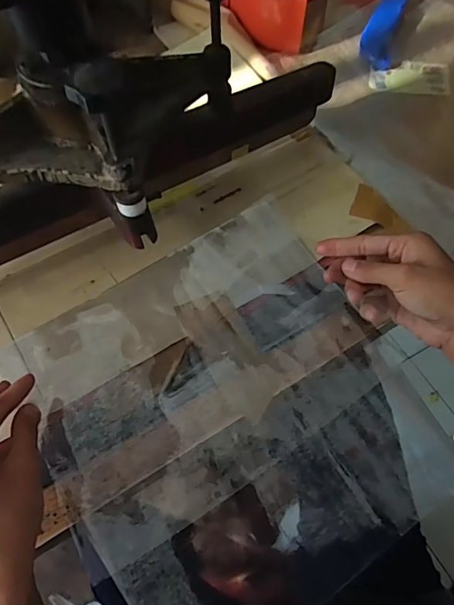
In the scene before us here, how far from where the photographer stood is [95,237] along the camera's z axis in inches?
16.96

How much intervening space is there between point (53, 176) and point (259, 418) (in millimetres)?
233

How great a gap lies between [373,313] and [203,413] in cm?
15.1

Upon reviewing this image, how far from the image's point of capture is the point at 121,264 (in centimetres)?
41.4

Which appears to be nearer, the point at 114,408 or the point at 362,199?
the point at 114,408

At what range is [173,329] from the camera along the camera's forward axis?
1.238 feet

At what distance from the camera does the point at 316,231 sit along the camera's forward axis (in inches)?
16.56

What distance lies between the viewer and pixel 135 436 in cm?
33.1

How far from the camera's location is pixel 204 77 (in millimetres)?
387

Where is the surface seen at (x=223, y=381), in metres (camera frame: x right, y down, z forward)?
(-0.002, 0.069, 0.352)

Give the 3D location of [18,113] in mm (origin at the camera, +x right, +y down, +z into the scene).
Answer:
(-140, -123, 324)

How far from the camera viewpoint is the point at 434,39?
590 millimetres

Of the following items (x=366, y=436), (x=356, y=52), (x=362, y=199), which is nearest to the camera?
(x=366, y=436)

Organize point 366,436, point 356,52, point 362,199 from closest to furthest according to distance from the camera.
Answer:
1. point 366,436
2. point 362,199
3. point 356,52

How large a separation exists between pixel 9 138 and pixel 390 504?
1.280 ft

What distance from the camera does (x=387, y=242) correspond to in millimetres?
344

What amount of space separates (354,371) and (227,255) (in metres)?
0.16

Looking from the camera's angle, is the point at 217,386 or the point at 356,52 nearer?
the point at 217,386

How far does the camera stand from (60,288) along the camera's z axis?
406 millimetres

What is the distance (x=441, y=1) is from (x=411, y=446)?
0.93m

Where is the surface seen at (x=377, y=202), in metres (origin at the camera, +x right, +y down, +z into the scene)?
(0.150, -0.093, 0.441)

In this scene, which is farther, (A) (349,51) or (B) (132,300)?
(A) (349,51)

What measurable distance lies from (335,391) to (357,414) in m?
0.03
